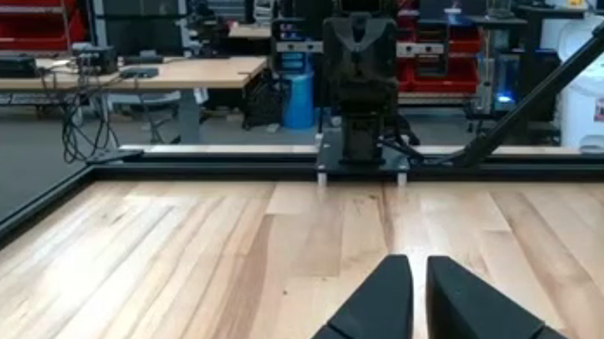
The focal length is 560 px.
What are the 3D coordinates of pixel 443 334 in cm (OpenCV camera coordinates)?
(2.2, 2.6, 8.5)

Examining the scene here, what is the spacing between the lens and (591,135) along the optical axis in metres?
3.71

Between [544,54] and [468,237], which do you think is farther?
[544,54]

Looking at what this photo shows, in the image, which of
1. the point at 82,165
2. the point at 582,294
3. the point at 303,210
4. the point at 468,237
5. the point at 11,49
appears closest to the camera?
the point at 582,294

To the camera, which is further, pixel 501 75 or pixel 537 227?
pixel 501 75

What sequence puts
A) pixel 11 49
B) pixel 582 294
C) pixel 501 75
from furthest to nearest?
pixel 11 49 → pixel 501 75 → pixel 582 294

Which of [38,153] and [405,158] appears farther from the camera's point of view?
[38,153]

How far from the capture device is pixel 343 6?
1.976 ft

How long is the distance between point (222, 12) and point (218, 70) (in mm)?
2998

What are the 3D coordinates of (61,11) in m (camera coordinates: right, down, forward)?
(-1.948, -1.294, 4.893)

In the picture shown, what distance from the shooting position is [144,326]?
0.45m

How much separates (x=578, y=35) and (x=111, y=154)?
3.75 metres

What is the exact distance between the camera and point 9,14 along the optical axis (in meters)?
4.99

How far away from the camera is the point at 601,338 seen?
0.40 meters

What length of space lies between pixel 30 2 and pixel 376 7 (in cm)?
502.4

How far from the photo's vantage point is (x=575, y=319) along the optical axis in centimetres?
42.2

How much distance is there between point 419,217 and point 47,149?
13.267 feet

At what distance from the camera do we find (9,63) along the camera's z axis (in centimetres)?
220.6

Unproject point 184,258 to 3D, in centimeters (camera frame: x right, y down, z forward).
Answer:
(-11.1, 8.6, 55.5)

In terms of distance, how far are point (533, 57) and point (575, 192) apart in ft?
11.78

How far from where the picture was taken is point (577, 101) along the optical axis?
143.71 inches

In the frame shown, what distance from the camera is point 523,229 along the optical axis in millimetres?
592

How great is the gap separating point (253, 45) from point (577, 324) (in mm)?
4527
